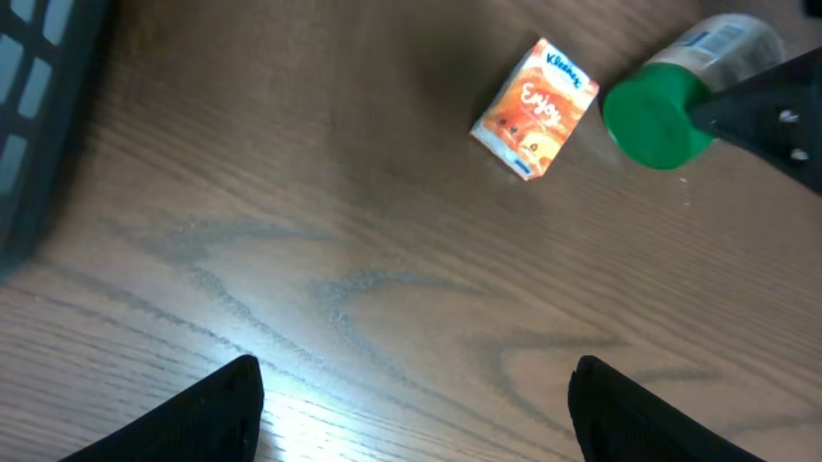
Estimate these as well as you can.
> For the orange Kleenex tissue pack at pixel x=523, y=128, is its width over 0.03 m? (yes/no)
yes
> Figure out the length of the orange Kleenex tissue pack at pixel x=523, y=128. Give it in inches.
I'd guess 2.9 in.
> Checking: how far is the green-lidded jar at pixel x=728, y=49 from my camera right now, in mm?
Somewhere near 241 mm.
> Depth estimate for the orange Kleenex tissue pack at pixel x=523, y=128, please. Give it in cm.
Estimated at 25.4 cm.
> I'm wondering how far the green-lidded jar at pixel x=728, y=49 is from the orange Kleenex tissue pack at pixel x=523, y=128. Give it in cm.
Looks like 12.6 cm.
